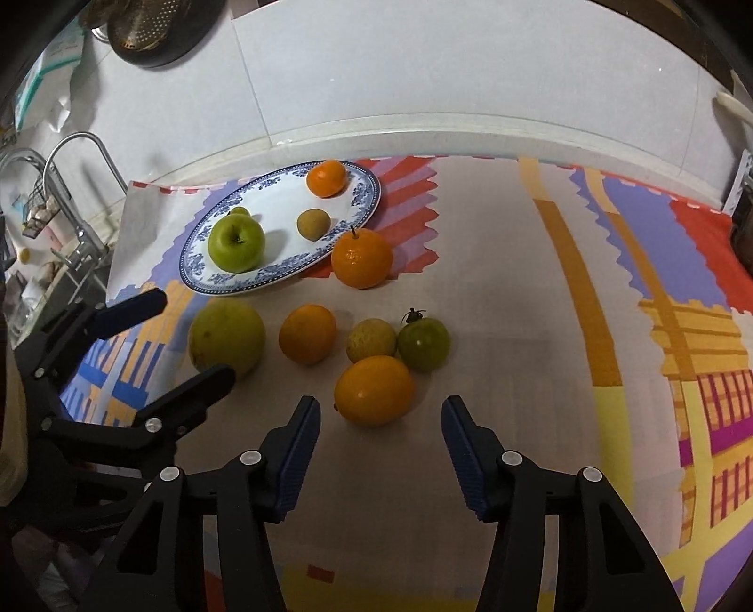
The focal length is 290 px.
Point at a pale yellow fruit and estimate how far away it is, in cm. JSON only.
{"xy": [371, 340], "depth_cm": 14.8}
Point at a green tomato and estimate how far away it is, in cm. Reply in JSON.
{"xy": [424, 344], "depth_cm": 14.0}
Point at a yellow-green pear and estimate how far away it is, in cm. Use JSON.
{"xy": [227, 337], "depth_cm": 13.9}
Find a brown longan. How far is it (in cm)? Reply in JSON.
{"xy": [313, 224], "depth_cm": 22.0}
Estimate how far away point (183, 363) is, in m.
0.183
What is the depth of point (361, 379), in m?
0.128
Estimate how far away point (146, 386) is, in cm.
17.4
